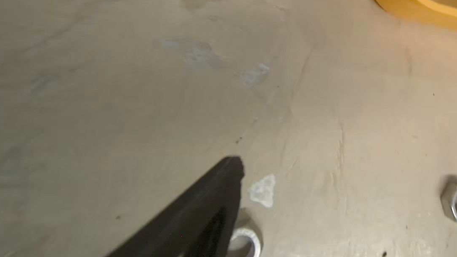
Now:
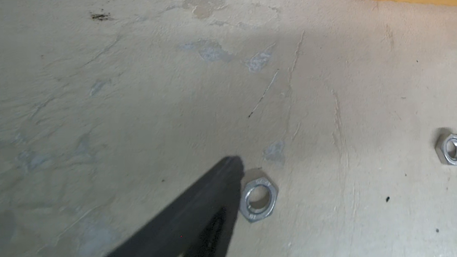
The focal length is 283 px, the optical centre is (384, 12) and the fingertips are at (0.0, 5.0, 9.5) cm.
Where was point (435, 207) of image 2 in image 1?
out of view
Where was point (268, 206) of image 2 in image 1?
out of view
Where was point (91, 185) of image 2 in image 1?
[17, 217]
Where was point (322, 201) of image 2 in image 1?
[311, 254]
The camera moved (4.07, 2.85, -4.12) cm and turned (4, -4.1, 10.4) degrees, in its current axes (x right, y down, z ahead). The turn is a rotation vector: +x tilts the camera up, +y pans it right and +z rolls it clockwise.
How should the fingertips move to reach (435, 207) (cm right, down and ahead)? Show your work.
In image 1: out of view, so can't triangulate
Depth ≈ 23.3 cm
Right of the camera ≈ 4.2 cm
Down from the camera ≈ 15.1 cm
Offset = (right, down, depth) − fingertips = (4.2, 15.1, 23.3) − (0.0, 5.0, 9.5) = (4.2, 10.1, 13.8) cm
Would the fingertips close on that exact spot? no
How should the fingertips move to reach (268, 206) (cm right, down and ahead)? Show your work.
In image 1: out of view, so can't triangulate
Depth ≈ 19.6 cm
Right of the camera ≈ -8.0 cm
Down from the camera ≈ 12.6 cm
Offset = (right, down, depth) − fingertips = (-8.0, 12.6, 19.6) − (0.0, 5.0, 9.5) = (-8.0, 7.6, 10.1) cm
Would the fingertips close on that exact spot? no
